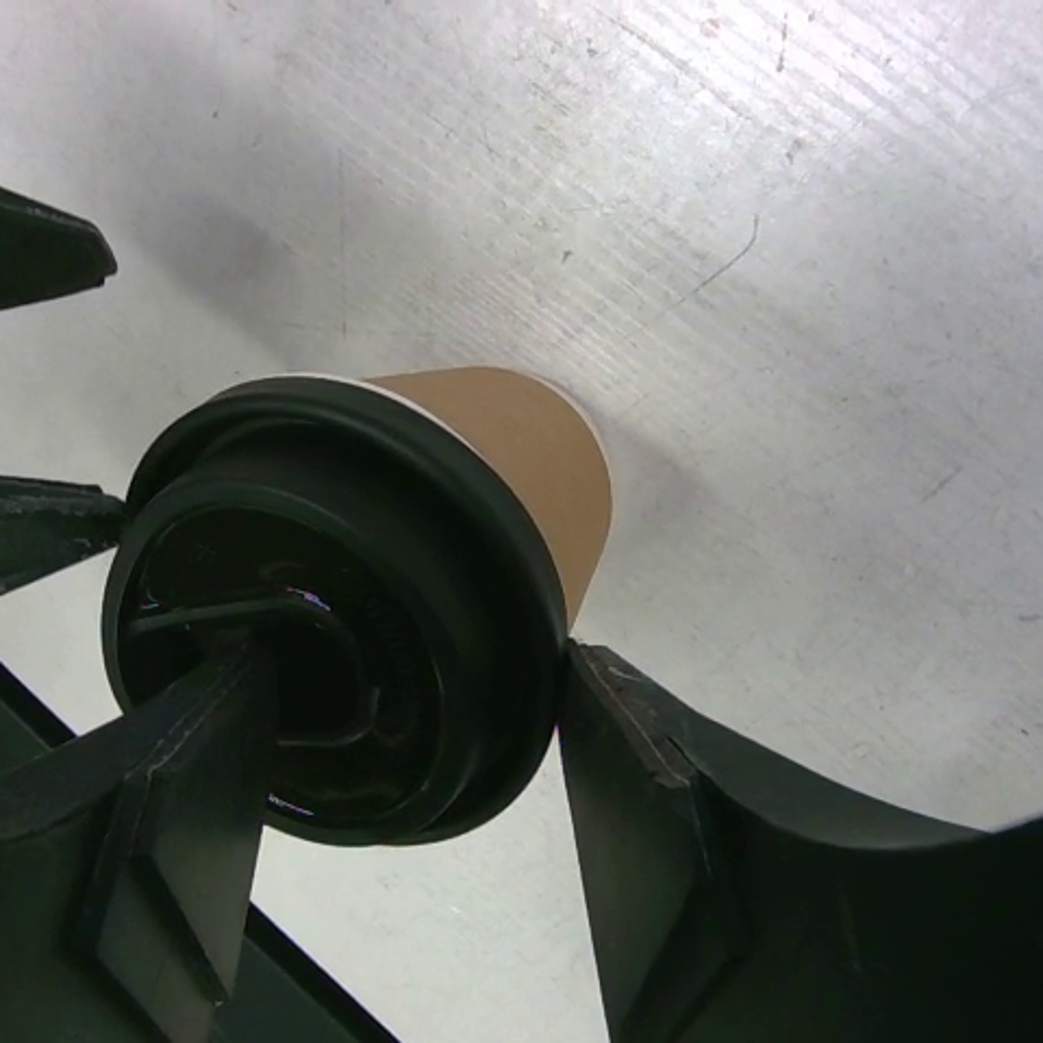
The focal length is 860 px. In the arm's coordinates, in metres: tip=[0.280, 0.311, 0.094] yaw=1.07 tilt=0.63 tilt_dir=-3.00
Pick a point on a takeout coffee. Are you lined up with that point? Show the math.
Takeout coffee: at (522, 444)
Spot straight below the gripper: (404, 626)
Offset right in the picture ≈ 0.008 m
Offset up in the picture ≈ 0.024 m
Picture right, in the arm's axes = (cos(yaw), sin(yaw)) = (cos(1.07), sin(1.07)) = (0.480, 0.877)
Picture up, in the arm's axes = (-sin(yaw), cos(yaw)) = (-0.877, 0.480)
Move = offset right · picture right + offset up · picture up = 0.008 · (0.480, 0.877) + 0.024 · (-0.877, 0.480) = (-0.017, 0.019) m
Target = tip + move = (0.280, 0.311) + (-0.017, 0.019) = (0.263, 0.330) m
Distance to move = √((-0.017)² + 0.019²) = 0.025 m
Lined up (within 0.02 m)? 0.025 ≥ 0.02, so no
